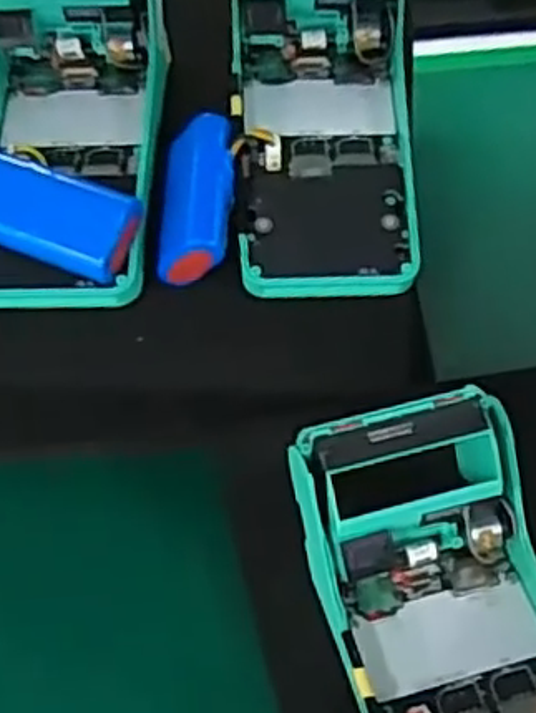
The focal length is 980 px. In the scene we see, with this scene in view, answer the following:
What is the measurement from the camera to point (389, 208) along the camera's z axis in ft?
1.36

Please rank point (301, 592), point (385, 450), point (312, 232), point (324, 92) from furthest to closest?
point (324, 92) → point (312, 232) → point (301, 592) → point (385, 450)

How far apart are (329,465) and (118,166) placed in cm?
18.1

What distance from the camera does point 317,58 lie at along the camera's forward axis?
18.02 inches

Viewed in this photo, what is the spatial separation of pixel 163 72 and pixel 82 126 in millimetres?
45

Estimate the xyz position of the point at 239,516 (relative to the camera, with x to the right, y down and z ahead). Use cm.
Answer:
(-1.1, 6.3, 38.0)

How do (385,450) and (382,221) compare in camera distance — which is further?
(382,221)

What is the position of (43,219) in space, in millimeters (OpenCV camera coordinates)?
(-89, -54, 396)

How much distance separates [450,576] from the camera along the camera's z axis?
0.36 metres

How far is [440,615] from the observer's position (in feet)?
1.14

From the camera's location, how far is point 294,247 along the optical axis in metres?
0.41

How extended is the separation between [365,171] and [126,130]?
11.0 centimetres

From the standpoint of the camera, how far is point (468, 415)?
0.34 m

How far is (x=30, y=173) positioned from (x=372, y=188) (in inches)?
5.60

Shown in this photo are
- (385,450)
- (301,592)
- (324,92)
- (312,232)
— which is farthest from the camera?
(324,92)

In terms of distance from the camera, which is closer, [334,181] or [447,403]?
[447,403]

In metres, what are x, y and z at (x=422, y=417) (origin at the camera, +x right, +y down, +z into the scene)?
(0.053, 0.021, 0.336)

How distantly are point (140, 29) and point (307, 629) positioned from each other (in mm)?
268

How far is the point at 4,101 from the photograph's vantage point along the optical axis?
1.486 feet

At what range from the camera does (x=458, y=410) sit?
34.0 centimetres

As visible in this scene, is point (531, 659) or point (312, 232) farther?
point (312, 232)

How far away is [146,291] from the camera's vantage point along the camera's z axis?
1.367 feet
